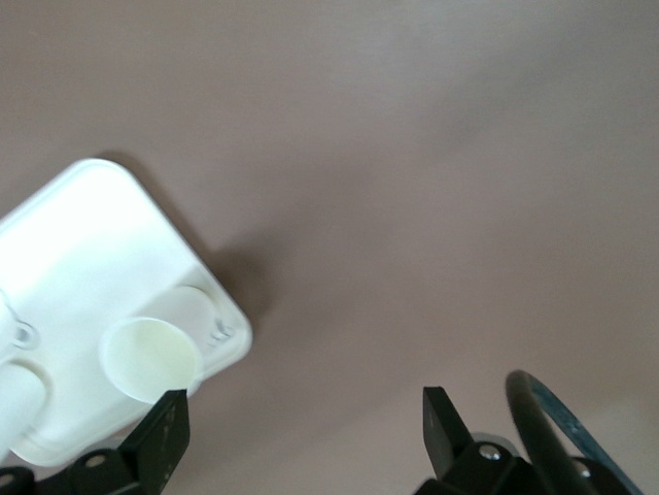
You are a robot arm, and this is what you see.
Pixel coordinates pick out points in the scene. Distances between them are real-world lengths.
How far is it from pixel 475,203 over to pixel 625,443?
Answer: Around 316mm
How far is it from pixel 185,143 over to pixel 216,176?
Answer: Around 36mm
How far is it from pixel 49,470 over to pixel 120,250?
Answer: Around 267mm
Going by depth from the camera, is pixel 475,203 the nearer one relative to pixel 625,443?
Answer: Yes
